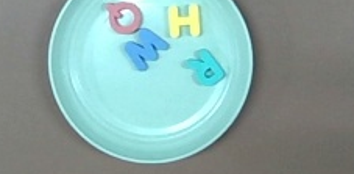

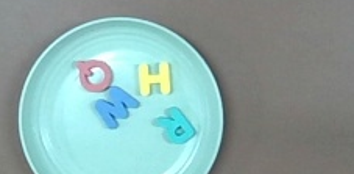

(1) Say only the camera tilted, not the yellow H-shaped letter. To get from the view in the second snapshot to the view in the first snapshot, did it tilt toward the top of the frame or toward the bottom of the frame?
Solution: Toward the bottom of the frame.
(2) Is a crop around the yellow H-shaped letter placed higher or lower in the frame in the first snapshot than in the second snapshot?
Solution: Higher.
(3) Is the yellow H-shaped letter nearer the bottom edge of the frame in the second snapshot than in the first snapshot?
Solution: Yes.
